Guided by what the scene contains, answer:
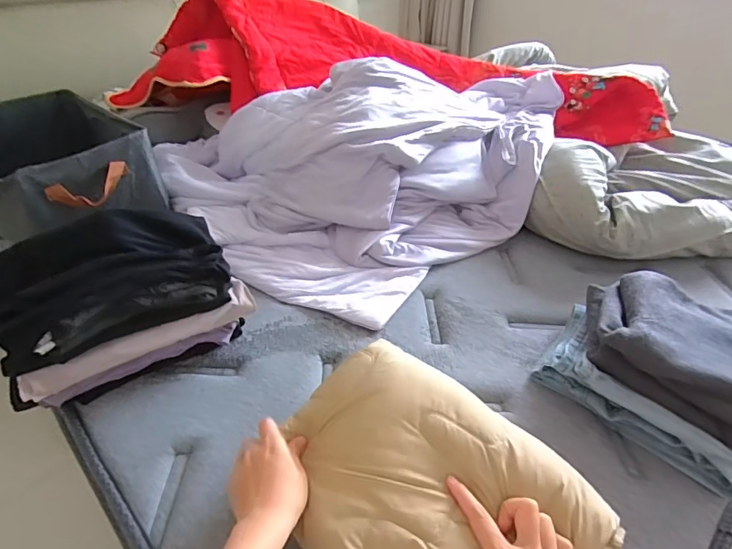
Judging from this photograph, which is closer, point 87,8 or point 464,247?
point 464,247

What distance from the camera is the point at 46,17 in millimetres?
1528

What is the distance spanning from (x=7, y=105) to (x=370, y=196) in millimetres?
840

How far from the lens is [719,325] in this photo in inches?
24.74

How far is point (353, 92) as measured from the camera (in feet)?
3.496

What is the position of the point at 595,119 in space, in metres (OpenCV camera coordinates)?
(0.576, -0.388, 1.183)

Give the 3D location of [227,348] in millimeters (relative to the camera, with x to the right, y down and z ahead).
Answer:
(-212, 114, 720)

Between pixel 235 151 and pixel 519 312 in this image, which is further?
pixel 235 151

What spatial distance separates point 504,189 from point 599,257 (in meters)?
0.236

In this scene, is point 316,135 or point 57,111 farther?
point 57,111

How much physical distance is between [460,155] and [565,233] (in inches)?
10.88

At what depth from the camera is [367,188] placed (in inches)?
36.85

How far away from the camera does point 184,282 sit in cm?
63.3

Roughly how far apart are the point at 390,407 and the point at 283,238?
557 mm

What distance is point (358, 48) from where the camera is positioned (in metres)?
1.339

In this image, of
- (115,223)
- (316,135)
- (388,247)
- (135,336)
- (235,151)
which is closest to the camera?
(135,336)

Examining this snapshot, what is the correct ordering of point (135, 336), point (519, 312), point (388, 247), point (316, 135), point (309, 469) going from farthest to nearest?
point (316, 135)
point (388, 247)
point (519, 312)
point (135, 336)
point (309, 469)

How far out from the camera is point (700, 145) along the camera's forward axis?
1.204 m

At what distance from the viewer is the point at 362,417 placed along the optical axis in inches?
19.48

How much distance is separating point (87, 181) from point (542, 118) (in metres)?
1.013

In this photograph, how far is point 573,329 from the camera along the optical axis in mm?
719

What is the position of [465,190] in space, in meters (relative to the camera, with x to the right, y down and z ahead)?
(0.211, -0.179, 0.998)

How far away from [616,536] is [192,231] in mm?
635
